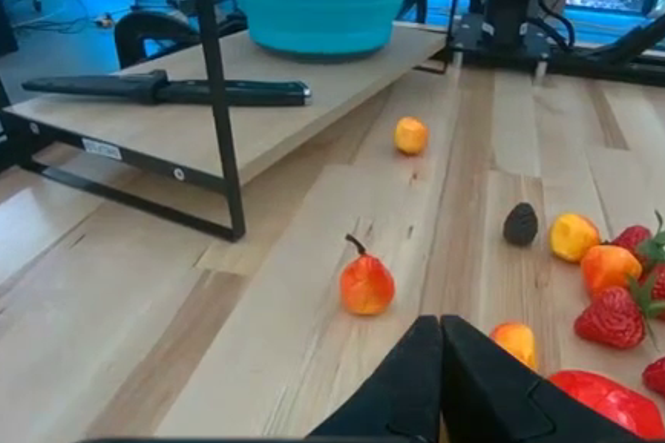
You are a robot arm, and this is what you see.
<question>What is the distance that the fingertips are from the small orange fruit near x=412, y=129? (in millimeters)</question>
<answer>approximately 328 mm</answer>
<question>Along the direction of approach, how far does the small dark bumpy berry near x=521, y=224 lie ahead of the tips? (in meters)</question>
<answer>approximately 0.219 m</answer>
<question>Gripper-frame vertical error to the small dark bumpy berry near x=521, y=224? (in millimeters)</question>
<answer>41 mm down</answer>
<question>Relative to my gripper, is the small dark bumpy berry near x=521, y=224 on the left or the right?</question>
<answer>right</answer>
